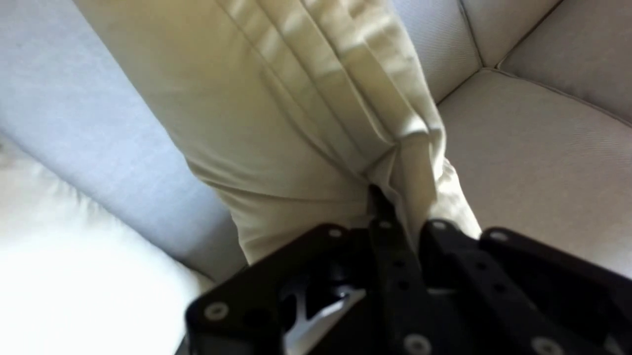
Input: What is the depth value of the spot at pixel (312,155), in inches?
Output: 6.3 inches
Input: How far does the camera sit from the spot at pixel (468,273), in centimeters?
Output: 9.4 centimeters
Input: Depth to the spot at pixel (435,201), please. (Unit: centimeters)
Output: 13.3 centimeters
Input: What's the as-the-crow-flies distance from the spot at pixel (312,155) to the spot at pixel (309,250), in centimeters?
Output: 5.9 centimeters
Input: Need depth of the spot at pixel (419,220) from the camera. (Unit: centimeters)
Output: 13.4 centimeters
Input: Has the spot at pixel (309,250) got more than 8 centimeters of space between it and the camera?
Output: yes
